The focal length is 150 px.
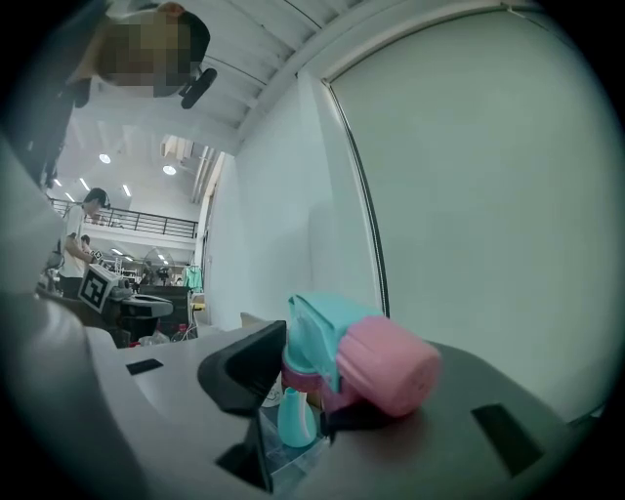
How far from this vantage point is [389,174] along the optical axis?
19.23 inches

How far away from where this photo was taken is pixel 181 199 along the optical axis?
15.538 ft

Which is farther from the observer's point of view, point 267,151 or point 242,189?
point 242,189

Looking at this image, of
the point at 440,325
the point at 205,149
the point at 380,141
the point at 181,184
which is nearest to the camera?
the point at 440,325

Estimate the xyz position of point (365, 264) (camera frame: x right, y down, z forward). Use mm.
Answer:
(168, 54, 439)

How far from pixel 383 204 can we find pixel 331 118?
18.98 inches

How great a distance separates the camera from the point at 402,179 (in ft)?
1.481

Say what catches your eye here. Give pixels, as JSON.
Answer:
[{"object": "bottle", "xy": [295, 421]}]

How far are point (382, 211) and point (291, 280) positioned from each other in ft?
1.341

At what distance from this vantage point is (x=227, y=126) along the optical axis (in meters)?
1.302

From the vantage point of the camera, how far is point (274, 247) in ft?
2.018

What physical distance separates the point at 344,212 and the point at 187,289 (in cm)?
160.3

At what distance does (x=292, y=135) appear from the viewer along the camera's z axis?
658mm

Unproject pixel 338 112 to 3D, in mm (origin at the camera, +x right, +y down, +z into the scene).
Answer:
(157, -770, 676)

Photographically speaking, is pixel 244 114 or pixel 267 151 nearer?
pixel 267 151

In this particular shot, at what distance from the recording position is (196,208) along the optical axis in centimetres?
518.1

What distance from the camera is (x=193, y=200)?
5.126 m

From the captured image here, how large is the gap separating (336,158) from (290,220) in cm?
27.9
